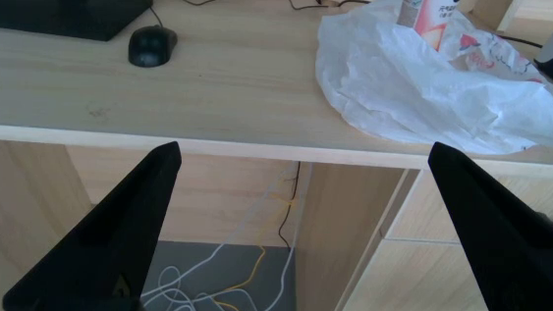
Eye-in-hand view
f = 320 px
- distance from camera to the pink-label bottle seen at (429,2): 34.2 centimeters
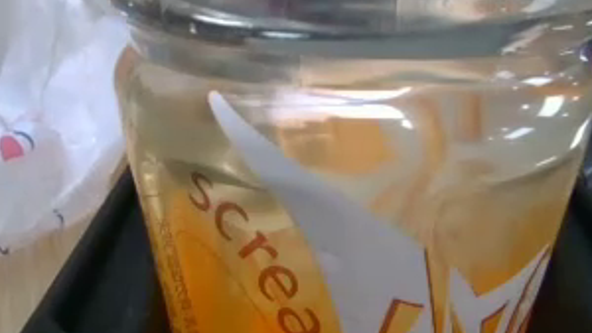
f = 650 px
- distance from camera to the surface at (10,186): 20.9 centimeters
